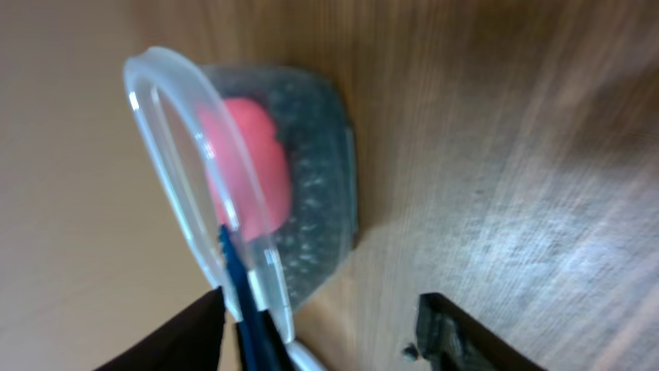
Robot self-check: advance 10 cm in gripper direction; still short of the pink scoop? -> No.
What's the left-right and up-down distance between where the gripper is pointing and the pink scoop? -> Left 2.8 cm; up 3.8 cm.
